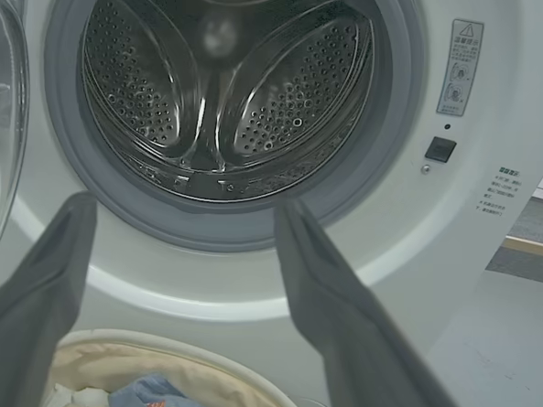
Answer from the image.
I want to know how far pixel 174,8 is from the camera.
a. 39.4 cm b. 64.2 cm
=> b
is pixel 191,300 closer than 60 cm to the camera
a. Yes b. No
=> a
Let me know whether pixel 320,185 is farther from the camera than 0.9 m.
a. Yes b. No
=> b
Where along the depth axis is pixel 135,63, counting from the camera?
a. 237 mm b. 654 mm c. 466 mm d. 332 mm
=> b
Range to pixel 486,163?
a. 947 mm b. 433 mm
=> b
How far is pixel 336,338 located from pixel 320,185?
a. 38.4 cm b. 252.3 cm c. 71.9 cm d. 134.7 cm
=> a
